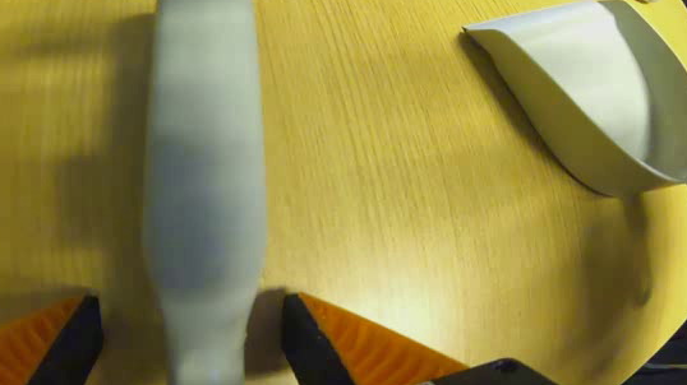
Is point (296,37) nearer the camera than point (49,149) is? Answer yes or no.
No.
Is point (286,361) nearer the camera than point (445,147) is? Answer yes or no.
Yes.
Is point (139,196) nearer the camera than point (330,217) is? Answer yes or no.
Yes.
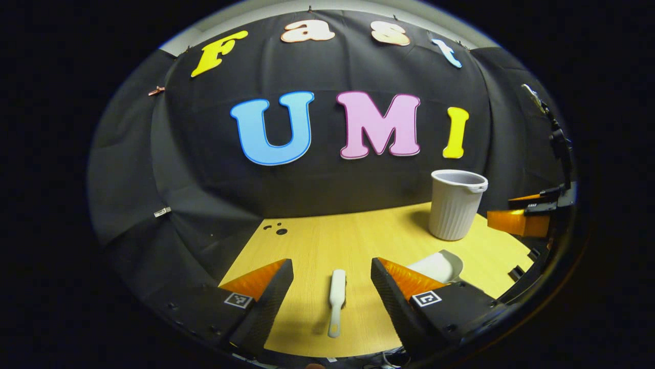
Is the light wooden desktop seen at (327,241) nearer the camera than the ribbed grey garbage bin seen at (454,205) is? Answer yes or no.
No.
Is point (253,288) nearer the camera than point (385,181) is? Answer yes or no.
Yes.
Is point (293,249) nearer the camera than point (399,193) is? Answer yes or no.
Yes.
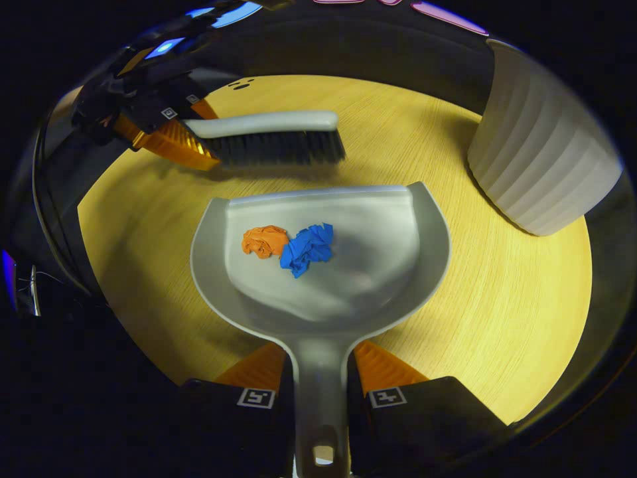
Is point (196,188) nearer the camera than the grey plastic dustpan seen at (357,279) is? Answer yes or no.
No.
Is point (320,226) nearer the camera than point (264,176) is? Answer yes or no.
Yes.
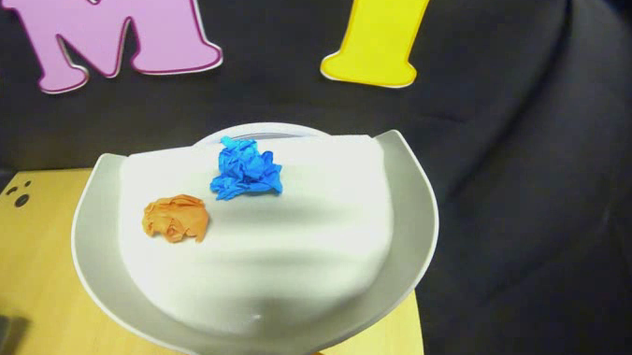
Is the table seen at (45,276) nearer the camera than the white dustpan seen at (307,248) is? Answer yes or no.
No.
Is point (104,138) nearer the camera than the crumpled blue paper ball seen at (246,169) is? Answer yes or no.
No.
